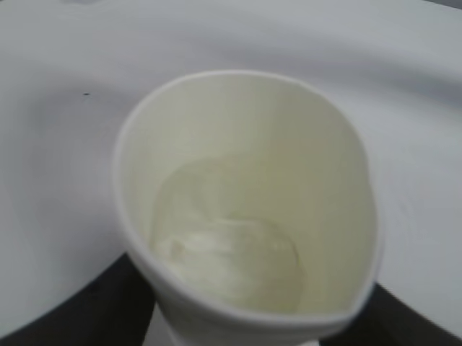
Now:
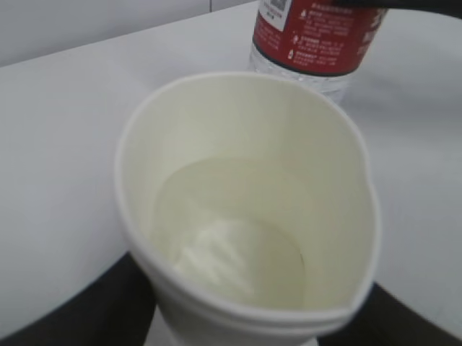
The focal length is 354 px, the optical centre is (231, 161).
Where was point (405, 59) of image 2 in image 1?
[183, 27]
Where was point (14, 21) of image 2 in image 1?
out of view
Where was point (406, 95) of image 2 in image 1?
[179, 65]
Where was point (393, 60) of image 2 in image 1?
[172, 30]
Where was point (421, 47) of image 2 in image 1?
[201, 12]
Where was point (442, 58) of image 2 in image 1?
[219, 20]
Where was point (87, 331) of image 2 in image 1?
on the gripper
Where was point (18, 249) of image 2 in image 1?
out of view
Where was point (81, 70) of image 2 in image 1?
out of view
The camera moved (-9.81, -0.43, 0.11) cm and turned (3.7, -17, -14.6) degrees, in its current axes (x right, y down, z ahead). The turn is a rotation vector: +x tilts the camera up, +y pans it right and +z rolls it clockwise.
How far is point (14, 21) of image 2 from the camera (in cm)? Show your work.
In image 1: out of view, so can't triangulate
Depth ≈ 37.7 cm
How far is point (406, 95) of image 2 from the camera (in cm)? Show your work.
In image 1: (179, 65)
Lens distortion: small
With the camera's turn undone = (179, 65) rotated by (-3.7, 17, 14.6) degrees = (307, 92)
Disparity in x = 307 - 406 = -99 px
Pixels from centre = 307 - 231 = 76 px
Depth = (focal length × move right - pixels from centre × move ahead) / disparity = (354 × (-9.81) - 76 × 0.11) / (-99) = (-3472.74 - 8.36) / (-99) = -3481.1 / (-99) = 35.2 cm
